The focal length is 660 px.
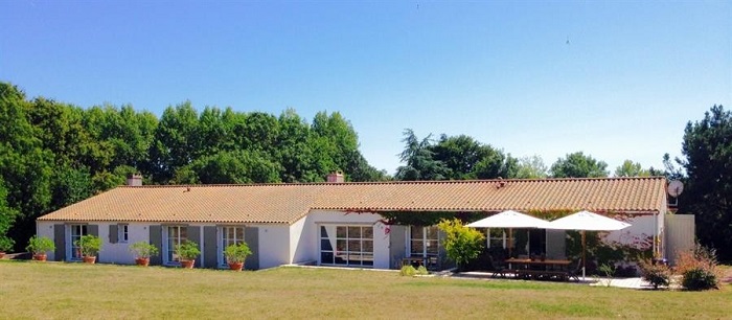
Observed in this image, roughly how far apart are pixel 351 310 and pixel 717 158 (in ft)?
81.6

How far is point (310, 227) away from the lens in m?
29.0

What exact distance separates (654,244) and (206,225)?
60.7ft

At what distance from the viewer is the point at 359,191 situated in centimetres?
3097

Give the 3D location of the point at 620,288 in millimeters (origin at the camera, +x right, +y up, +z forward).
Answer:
(7490, -3768, 19375)

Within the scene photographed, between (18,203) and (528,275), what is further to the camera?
(18,203)

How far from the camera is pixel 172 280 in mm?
21953

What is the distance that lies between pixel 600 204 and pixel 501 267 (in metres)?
4.56

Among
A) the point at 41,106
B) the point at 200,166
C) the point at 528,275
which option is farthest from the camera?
the point at 200,166

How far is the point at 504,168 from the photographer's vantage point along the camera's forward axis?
186 ft

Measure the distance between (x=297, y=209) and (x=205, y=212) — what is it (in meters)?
4.82

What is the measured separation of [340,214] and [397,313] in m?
14.3

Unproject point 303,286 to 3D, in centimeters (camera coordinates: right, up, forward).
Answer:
(-189, -382, 1998)

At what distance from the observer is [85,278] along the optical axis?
905 inches

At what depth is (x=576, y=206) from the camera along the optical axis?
24406 millimetres

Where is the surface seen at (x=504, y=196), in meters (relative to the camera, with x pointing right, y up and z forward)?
(5.73, -1.49, 27.25)

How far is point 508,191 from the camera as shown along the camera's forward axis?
27.9 meters

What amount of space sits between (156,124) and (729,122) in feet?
165

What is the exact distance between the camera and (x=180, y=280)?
866 inches

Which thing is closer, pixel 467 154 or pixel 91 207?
pixel 91 207

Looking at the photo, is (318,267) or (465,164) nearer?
(318,267)

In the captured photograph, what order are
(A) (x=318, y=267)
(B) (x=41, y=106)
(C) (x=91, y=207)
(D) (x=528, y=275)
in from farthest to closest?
1. (B) (x=41, y=106)
2. (C) (x=91, y=207)
3. (A) (x=318, y=267)
4. (D) (x=528, y=275)

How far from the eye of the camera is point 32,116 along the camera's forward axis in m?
41.9
